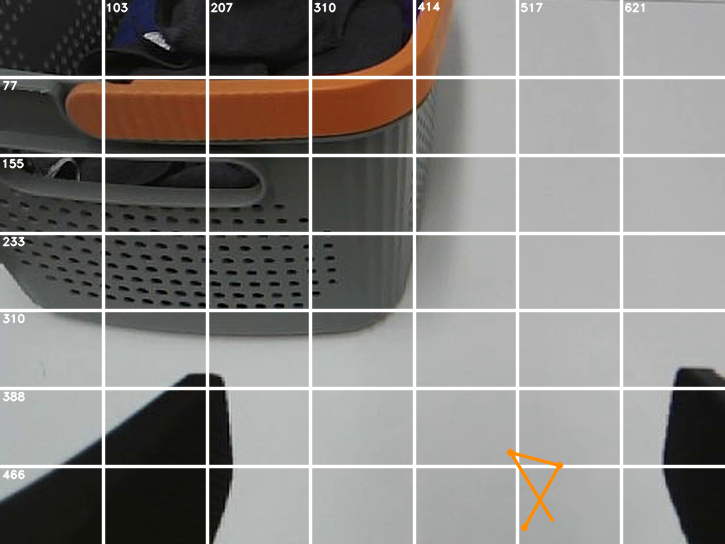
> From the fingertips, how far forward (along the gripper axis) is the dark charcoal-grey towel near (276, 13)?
Approximately 0.363 m
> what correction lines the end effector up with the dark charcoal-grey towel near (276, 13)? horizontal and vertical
Left: 0.100 m / up: 0.042 m
